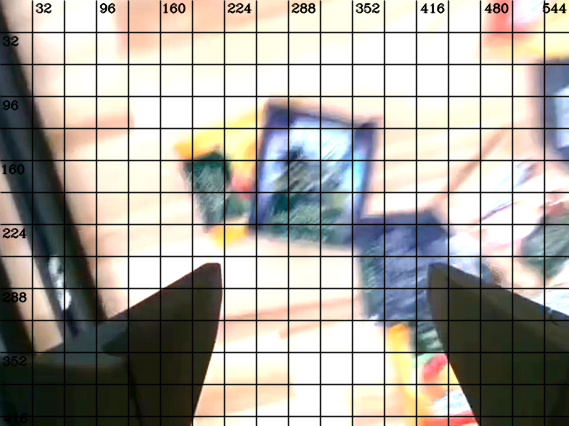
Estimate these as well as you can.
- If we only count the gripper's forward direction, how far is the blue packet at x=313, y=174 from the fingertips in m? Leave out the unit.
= 0.121
